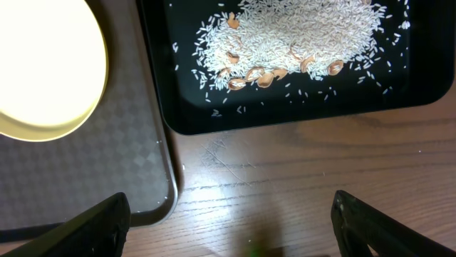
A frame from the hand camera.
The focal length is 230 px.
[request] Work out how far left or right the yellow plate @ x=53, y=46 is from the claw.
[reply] Left 19.9 centimetres
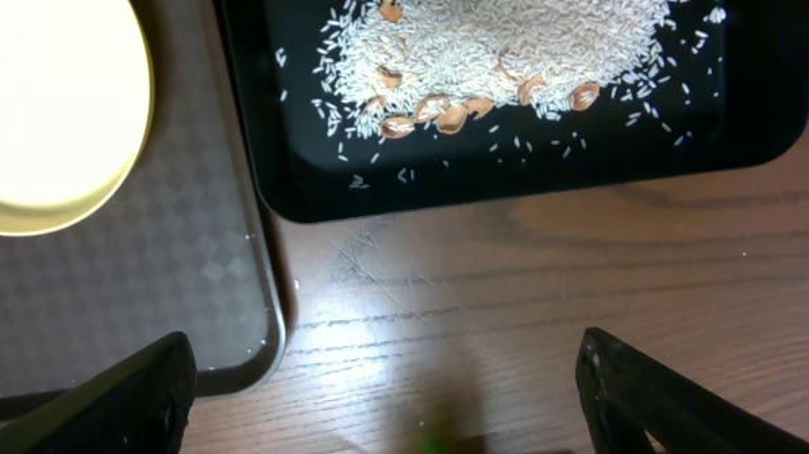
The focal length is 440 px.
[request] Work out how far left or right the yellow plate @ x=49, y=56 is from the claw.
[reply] Left 19.9 centimetres
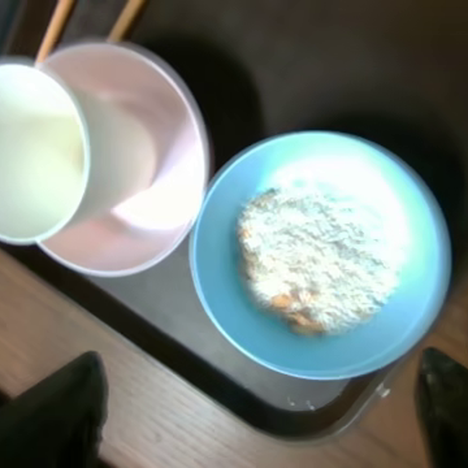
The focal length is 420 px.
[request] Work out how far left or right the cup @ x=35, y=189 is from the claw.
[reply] Left 10.6 centimetres
